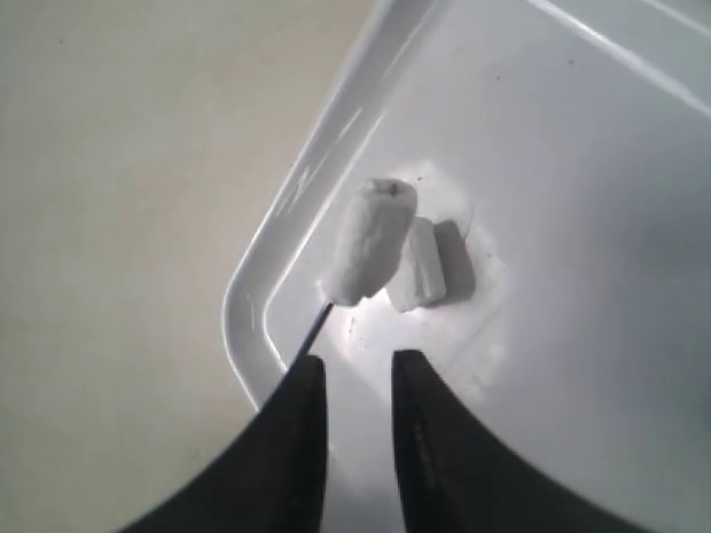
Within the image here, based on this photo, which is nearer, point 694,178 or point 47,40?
point 694,178

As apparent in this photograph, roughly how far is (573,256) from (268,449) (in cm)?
10.4

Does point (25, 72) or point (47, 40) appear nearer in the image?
point (47, 40)

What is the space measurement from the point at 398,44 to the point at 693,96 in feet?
0.30

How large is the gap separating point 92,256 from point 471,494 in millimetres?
351

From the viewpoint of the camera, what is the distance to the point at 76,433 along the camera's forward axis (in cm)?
38.8

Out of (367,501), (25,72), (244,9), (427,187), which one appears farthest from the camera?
(25,72)

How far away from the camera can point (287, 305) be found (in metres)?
0.23

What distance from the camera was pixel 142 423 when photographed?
12.76 inches

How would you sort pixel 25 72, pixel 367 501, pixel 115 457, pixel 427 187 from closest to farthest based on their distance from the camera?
1. pixel 427 187
2. pixel 367 501
3. pixel 115 457
4. pixel 25 72

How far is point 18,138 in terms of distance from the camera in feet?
1.50

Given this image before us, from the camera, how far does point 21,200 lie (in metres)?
0.46

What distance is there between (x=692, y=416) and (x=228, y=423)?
0.19 m

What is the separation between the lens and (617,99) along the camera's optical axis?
0.471ft

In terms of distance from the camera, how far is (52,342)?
1.362 feet

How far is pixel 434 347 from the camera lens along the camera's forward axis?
18.4 centimetres

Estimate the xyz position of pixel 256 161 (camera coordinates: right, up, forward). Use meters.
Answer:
(-0.044, 0.047, 0.248)

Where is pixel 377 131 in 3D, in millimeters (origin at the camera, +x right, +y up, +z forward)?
(8, 48, 198)

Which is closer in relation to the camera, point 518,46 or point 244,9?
point 518,46

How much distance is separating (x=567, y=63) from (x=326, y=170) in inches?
3.73

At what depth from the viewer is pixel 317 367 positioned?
4.28 inches

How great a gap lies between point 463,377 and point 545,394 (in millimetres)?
26

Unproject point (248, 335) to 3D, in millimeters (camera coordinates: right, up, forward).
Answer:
(-47, -30, 249)
